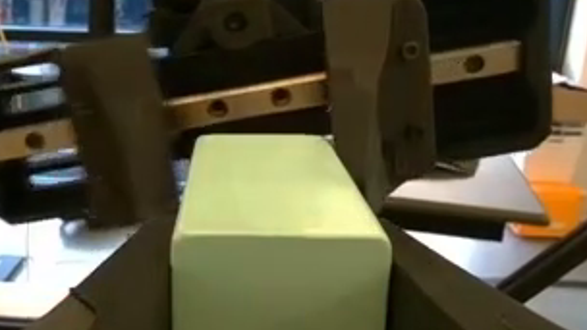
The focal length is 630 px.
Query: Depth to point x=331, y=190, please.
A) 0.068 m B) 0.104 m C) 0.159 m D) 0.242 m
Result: B
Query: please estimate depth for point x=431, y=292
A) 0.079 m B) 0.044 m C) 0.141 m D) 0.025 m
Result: A
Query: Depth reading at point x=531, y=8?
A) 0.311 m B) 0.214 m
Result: B
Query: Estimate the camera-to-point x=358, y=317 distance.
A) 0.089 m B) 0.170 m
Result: A
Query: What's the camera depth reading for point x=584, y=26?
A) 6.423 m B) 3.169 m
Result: B
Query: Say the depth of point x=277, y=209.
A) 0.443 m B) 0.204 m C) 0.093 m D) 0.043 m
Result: C
